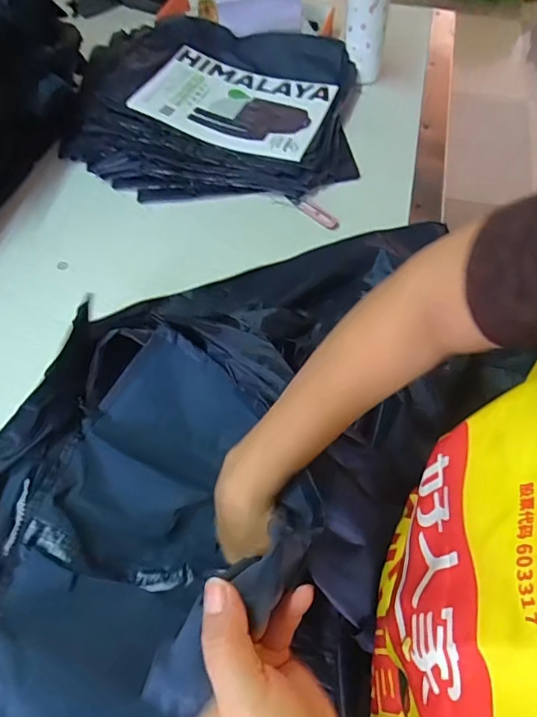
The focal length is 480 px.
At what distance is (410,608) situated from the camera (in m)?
0.254

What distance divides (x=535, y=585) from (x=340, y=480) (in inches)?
10.37

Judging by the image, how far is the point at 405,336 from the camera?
337mm

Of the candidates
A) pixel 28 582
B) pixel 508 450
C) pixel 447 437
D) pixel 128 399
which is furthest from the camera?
pixel 128 399

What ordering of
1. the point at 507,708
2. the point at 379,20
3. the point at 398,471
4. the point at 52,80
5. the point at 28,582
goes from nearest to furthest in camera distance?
the point at 507,708, the point at 28,582, the point at 398,471, the point at 52,80, the point at 379,20

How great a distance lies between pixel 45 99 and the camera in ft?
2.490

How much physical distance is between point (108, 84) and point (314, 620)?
0.863 metres

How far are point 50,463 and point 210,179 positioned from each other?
0.484 metres

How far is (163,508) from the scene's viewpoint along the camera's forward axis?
45.9 centimetres

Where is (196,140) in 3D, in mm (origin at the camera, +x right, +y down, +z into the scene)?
(-105, -326, 786)

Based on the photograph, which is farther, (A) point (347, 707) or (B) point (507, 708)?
(A) point (347, 707)

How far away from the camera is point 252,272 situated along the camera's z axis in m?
0.661

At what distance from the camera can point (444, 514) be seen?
0.255 metres

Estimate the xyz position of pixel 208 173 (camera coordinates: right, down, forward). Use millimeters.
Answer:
(-84, -271, 763)

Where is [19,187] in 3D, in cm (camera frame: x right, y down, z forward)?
(-37.5, -25.3, 79.2)

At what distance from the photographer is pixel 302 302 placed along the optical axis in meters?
0.624

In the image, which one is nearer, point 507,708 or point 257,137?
point 507,708

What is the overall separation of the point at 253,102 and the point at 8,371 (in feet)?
1.889

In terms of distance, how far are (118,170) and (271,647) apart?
70.9 cm

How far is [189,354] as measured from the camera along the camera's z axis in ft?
1.695

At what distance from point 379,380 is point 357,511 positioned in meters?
0.151

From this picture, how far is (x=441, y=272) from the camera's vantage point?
32.0 centimetres

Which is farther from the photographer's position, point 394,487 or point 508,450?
point 394,487
